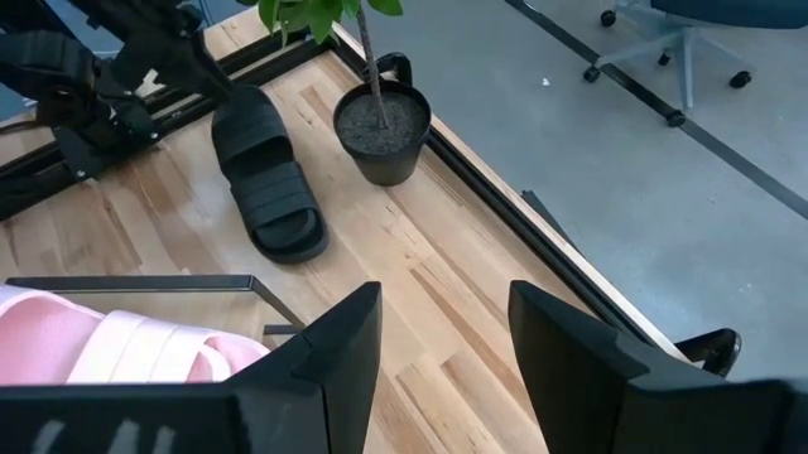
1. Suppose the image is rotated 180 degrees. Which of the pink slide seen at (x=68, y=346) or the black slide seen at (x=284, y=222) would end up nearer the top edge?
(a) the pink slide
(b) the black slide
a
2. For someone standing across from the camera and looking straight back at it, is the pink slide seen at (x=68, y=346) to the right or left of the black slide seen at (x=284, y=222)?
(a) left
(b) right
b
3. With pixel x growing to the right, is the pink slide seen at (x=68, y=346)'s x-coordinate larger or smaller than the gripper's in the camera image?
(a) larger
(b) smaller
b
